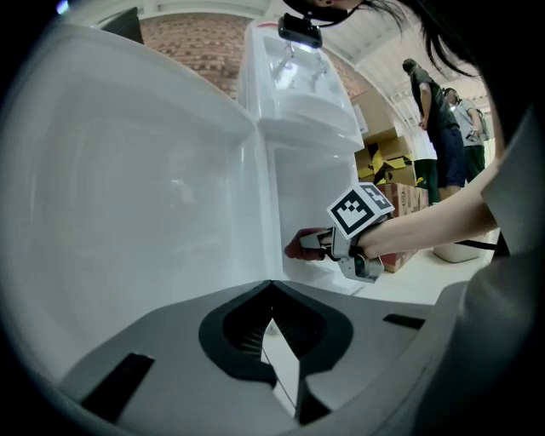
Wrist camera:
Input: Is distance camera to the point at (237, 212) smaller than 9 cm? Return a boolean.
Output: false
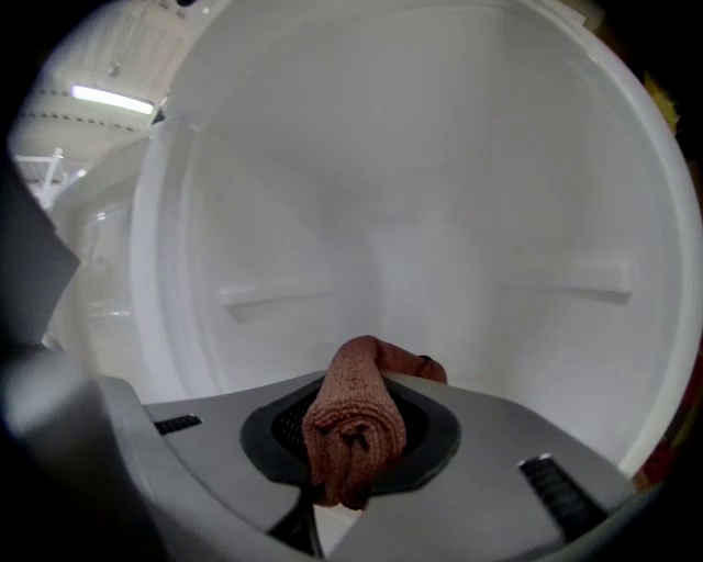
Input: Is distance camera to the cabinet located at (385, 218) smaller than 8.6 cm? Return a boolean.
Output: false
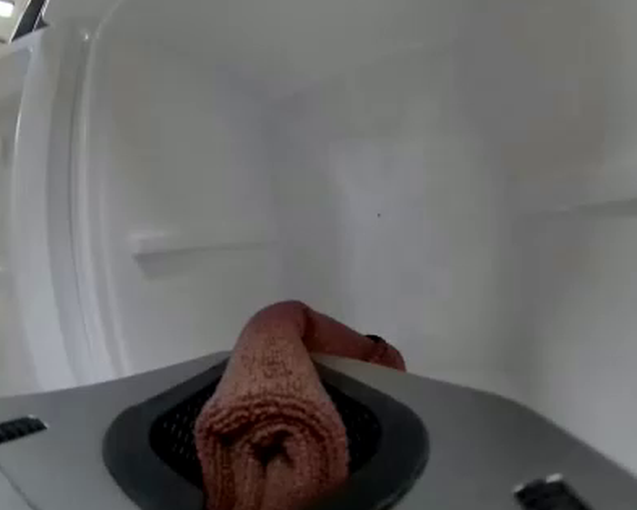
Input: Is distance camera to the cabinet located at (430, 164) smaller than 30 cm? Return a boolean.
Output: true
